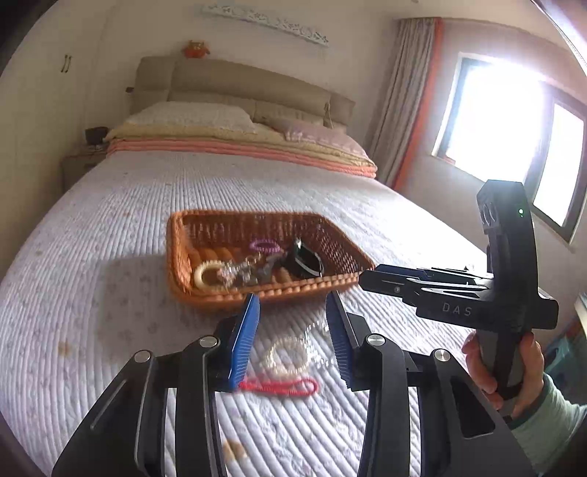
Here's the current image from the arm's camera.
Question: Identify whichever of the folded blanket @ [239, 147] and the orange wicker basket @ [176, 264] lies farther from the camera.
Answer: The folded blanket

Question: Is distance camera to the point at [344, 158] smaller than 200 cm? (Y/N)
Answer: Y

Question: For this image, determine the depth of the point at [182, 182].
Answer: Around 58.0 cm

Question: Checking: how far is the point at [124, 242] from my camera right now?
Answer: Around 30.2 cm

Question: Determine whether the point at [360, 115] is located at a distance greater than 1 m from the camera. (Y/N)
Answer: Y

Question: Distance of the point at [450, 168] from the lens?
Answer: Around 150.7 cm

